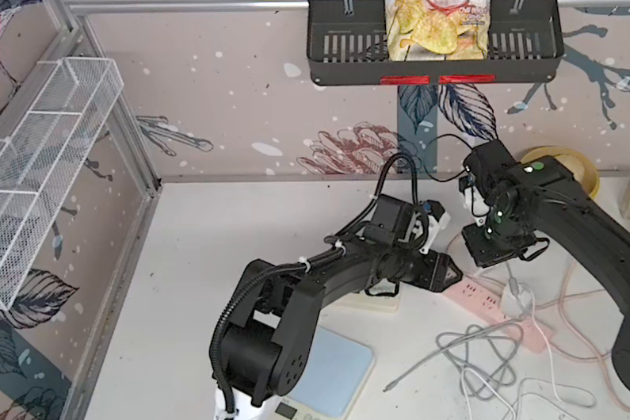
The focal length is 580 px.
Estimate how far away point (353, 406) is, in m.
0.901
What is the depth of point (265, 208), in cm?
120.2
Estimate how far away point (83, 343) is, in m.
1.038
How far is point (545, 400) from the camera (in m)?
0.908
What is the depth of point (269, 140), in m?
1.222
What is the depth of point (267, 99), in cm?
114.3
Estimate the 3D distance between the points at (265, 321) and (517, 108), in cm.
74.9
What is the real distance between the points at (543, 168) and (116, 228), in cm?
88.6
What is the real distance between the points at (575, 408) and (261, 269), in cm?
55.0
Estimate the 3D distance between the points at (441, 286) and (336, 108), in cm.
44.5
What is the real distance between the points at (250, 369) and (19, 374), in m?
0.486
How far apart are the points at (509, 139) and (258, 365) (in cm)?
81.0
